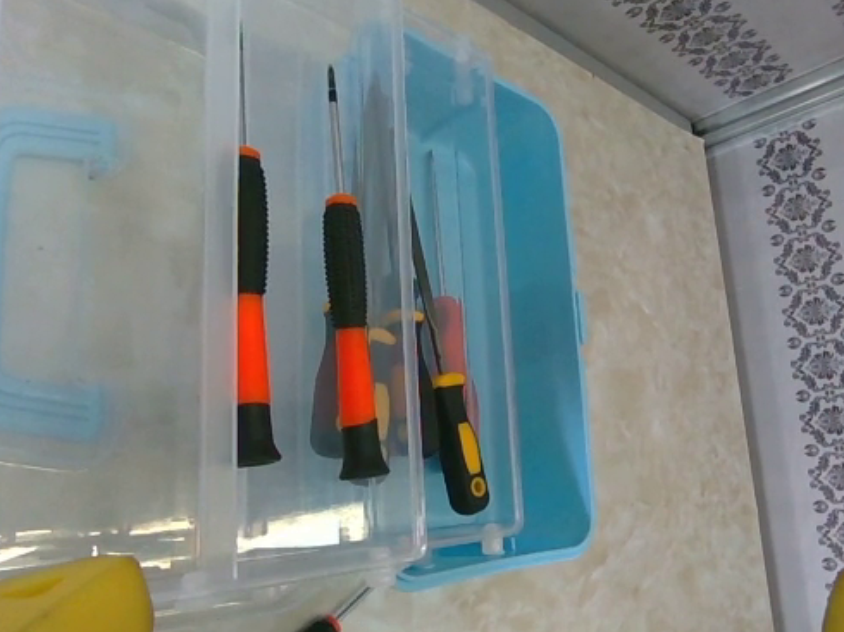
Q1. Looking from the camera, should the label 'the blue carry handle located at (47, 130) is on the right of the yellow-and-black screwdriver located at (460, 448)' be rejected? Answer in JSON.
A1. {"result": "yes"}

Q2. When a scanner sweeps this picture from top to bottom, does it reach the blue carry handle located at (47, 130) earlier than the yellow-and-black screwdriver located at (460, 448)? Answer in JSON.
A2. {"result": "yes"}

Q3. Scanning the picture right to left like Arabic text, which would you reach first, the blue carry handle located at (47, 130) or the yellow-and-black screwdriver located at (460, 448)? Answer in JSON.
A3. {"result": "the yellow-and-black screwdriver"}

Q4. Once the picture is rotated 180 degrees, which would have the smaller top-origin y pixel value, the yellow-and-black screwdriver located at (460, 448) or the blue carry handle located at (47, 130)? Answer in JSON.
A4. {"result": "the yellow-and-black screwdriver"}

